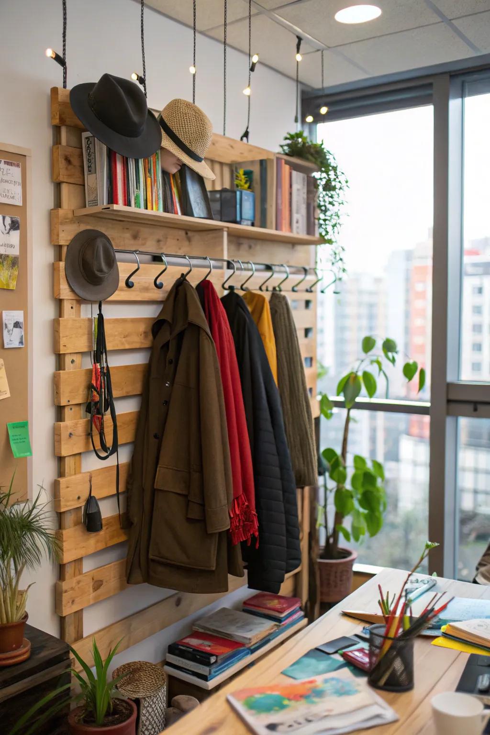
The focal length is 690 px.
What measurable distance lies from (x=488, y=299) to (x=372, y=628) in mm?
2421

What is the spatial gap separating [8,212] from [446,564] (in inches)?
110

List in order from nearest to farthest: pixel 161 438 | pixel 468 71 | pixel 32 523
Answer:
pixel 32 523 < pixel 161 438 < pixel 468 71

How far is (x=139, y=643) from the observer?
107 inches

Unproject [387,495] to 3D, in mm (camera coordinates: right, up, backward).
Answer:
(808, -722, -3928)

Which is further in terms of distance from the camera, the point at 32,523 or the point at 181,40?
the point at 181,40

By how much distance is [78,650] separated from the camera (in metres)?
2.41

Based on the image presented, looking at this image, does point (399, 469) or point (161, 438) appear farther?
point (399, 469)

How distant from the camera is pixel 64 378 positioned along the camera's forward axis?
7.63ft

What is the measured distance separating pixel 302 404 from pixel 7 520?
1.53m

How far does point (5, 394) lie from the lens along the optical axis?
7.13ft

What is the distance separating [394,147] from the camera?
12.7 ft

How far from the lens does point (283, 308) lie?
3201 millimetres

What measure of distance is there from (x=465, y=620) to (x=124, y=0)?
7.94 feet

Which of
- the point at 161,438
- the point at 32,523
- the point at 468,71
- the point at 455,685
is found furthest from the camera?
the point at 468,71

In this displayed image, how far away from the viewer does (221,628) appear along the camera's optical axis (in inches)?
113

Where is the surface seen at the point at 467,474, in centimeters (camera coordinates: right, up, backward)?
(119, -57, -370)

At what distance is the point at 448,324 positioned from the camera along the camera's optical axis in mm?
3621

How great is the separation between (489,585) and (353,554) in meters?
1.64

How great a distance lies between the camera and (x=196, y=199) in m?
2.66

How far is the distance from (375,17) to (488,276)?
142 cm

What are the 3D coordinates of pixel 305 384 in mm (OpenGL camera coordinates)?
(280, -78, -3207)

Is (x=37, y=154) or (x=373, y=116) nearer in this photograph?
(x=37, y=154)
